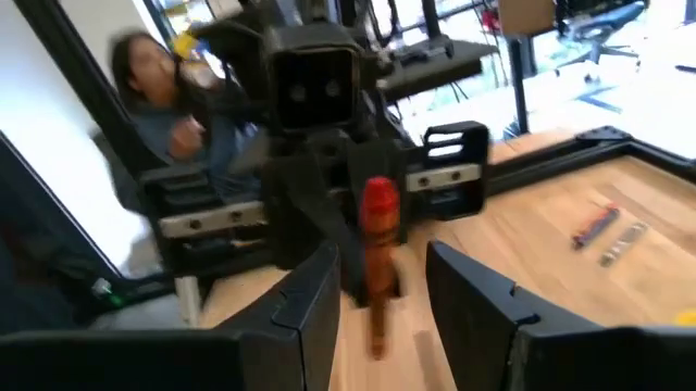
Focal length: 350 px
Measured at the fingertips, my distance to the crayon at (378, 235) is 0.01 m.
